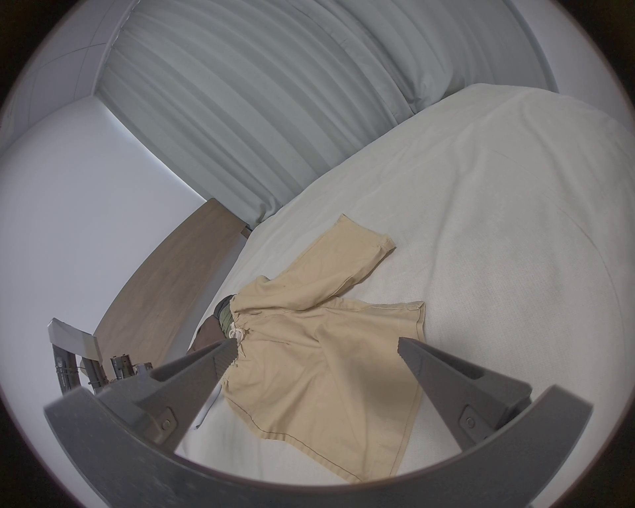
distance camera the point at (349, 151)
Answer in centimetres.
98 cm
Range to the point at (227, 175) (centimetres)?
114 cm
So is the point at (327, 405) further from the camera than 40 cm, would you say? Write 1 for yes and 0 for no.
0
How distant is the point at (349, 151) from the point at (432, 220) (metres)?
0.95 m
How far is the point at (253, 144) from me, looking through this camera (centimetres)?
100 cm
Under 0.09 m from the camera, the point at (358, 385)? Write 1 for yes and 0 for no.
0
